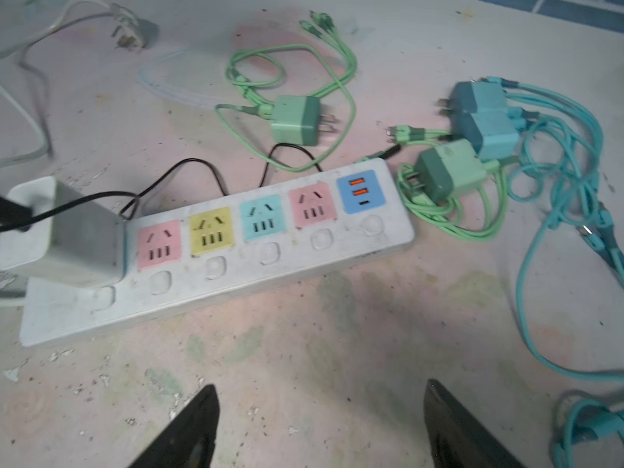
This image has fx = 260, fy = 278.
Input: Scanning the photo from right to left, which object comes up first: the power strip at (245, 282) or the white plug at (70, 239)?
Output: The power strip
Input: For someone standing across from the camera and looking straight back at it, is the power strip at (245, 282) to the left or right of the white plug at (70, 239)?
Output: Left
